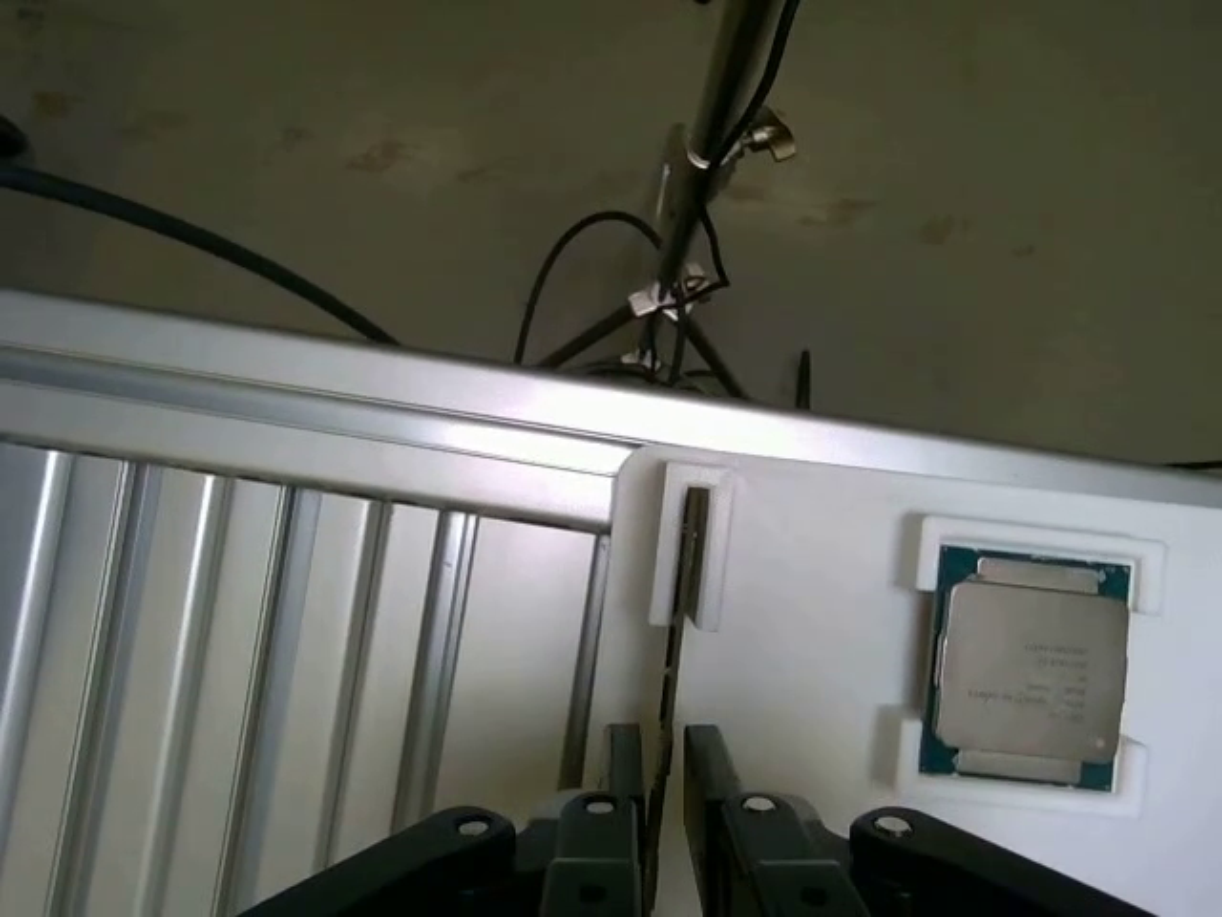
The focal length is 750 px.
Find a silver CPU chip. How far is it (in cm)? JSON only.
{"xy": [1033, 660], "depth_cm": 17.0}
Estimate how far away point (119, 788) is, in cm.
18.5
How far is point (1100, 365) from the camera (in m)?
1.072
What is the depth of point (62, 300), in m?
0.191
